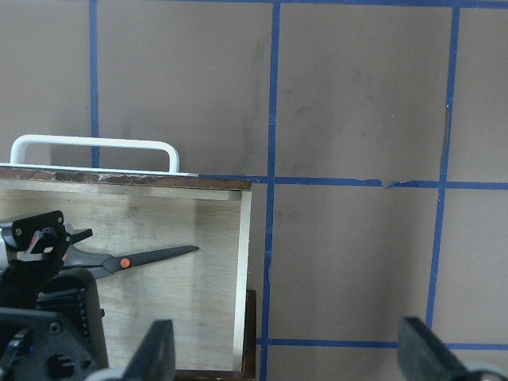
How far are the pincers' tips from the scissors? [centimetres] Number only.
28.7
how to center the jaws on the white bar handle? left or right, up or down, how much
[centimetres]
24.2 to the left, then 8.9 up
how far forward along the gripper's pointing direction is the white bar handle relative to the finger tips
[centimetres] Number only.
21.5
